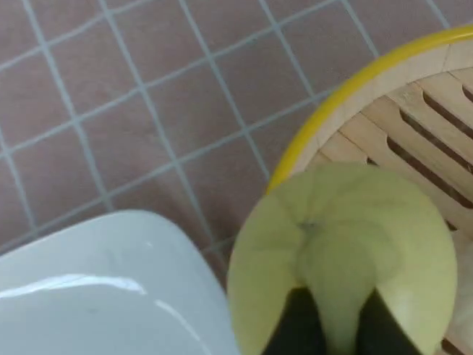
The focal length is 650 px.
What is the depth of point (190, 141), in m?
0.35
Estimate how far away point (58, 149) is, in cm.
35.2
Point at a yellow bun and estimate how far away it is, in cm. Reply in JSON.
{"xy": [345, 235], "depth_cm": 11.1}
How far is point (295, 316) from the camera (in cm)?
10.2
